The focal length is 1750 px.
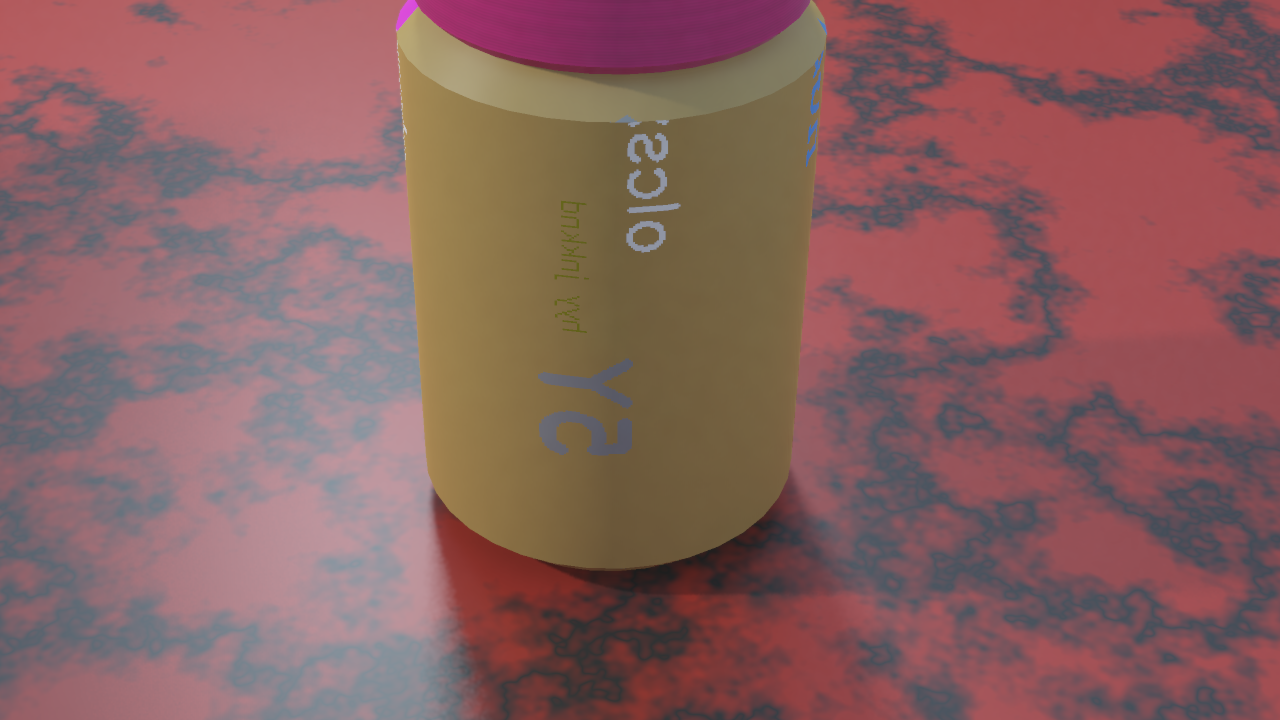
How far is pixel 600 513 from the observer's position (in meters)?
0.282

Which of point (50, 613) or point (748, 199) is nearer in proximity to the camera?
point (748, 199)

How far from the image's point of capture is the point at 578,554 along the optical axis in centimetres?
28.7

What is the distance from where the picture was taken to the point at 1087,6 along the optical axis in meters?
0.490

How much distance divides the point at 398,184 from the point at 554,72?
166mm

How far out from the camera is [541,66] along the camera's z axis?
0.795 ft

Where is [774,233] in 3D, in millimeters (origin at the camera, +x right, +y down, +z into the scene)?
(20, -19, 265)

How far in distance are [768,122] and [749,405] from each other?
0.051 meters

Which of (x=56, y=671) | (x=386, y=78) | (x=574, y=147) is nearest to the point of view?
(x=574, y=147)

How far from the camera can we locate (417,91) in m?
0.256

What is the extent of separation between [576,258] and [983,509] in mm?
100

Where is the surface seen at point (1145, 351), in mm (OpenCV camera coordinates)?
(102, -2, 353)

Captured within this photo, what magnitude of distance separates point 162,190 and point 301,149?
0.114 ft

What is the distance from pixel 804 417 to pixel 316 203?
130mm

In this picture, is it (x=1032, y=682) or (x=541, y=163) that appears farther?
(x=1032, y=682)

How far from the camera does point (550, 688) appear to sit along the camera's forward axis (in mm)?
274

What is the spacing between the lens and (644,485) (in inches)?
10.98

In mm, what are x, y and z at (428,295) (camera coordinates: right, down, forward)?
(-34, -10, 278)

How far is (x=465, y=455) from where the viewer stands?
0.941ft

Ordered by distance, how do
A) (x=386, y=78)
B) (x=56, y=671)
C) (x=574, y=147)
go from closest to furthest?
(x=574, y=147) < (x=56, y=671) < (x=386, y=78)

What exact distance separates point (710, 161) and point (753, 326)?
1.32 inches

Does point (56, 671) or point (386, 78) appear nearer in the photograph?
point (56, 671)

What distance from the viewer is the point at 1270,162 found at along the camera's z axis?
16.45 inches
